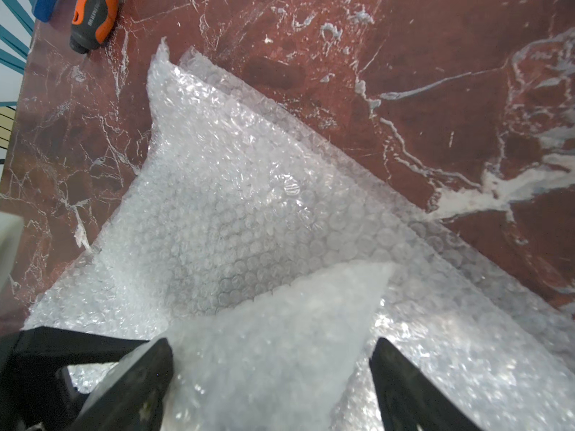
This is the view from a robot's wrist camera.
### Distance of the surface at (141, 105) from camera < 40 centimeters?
yes

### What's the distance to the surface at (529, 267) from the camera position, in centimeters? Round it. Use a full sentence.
The range from the camera to the surface at (529, 267) is 13 centimeters.

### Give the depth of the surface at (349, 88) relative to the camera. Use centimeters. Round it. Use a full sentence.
From where the picture was taken, the surface at (349, 88) is about 16 centimeters away.

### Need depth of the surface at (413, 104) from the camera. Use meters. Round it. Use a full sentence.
In this image, the depth of the surface at (413, 104) is roughly 0.15 meters.

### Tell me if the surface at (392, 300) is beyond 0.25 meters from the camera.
no

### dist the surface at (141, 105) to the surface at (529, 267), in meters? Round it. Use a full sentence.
A straight line from the surface at (141, 105) to the surface at (529, 267) would be 0.31 meters long.

